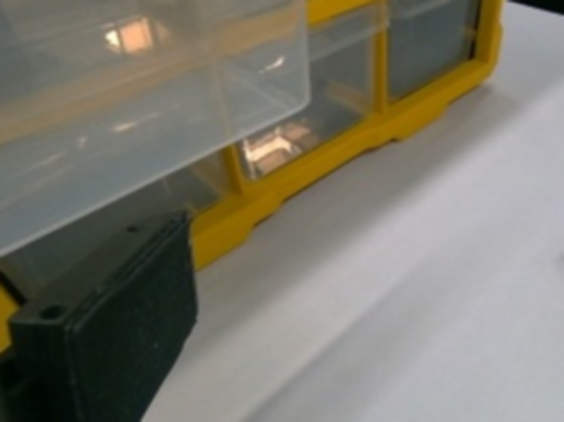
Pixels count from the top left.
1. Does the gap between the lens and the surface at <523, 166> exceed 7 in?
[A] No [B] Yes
[B] Yes
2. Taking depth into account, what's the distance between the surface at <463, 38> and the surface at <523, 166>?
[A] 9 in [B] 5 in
[B] 5 in
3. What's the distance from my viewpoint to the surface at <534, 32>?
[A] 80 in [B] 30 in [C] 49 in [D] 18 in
[D] 18 in
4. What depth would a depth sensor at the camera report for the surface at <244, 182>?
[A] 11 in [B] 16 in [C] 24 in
[A] 11 in
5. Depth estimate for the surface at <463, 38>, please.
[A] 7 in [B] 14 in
[B] 14 in
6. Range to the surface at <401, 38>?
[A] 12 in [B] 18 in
[A] 12 in
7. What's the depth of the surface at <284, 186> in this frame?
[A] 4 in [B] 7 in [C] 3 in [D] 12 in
[D] 12 in
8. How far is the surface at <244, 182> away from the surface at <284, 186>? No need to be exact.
1 in
